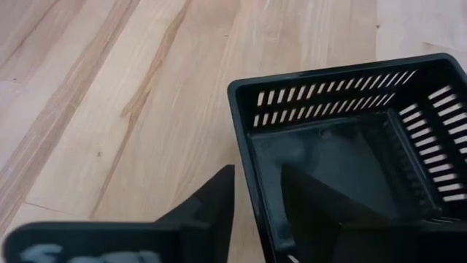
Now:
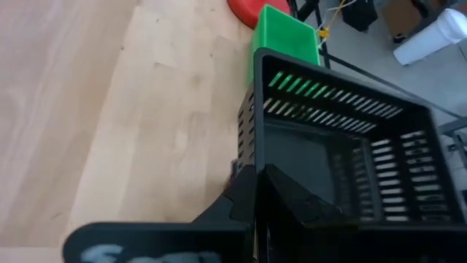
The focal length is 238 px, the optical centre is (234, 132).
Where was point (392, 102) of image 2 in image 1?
moved
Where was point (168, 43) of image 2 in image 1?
[432, 14]
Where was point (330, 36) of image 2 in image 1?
out of view
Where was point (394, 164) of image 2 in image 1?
moved
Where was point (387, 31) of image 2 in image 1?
out of view
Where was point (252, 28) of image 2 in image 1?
out of view
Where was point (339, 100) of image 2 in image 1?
moved
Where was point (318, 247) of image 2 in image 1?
on the gripper
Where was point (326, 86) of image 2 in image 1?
moved
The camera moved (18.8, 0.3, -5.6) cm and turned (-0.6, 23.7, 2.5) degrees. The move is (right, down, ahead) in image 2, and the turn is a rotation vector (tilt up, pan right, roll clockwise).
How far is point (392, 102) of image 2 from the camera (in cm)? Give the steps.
Match in image 1: it moved, so can't triangulate
Depth by eye ≈ 17.4 cm
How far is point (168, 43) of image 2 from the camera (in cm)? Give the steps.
Match in image 1: (432, 14)
Lens distortion: small
Without the rotation = (432, 14) rotated by (0.6, -23.7, -2.5) degrees = (299, 30)
Disparity in x = 299 - 168 = 131 px
Pixels from centre = 299 - 234 = 65 px
Depth = (focal length * move right - pixels from centre * move ahead) / disparity = (238 * 18.8 - 65 * (-5.6)) / 131 = (4474.4 - (-364)) / 131 = 4838.4 / 131 = 36.9 cm
